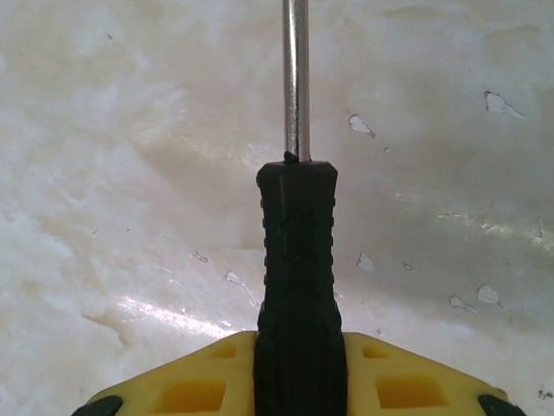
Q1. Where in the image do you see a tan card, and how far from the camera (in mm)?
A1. I can't answer that: there isn't a tan card in the photo.

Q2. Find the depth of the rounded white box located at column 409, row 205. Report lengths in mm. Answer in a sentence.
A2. I can't tell, because I don't see any rounded white box.

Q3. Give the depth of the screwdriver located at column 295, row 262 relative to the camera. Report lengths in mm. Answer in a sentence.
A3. Along the camera's viewing axis, the screwdriver located at column 295, row 262 is 73 mm out.

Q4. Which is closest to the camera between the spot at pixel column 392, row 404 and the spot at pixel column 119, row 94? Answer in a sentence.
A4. In the comparison between the spot at pixel column 392, row 404 and the spot at pixel column 119, row 94, the closer to the camera is the spot at pixel column 392, row 404.

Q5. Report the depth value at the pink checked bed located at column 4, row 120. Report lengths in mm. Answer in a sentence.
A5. I'd need a view that shows the pink checked bed, and this one doesn't.

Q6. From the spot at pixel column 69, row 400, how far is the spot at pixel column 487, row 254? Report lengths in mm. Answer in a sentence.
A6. A string stretched from the spot at pixel column 69, row 400 to the spot at pixel column 487, row 254 would measure 194 mm.

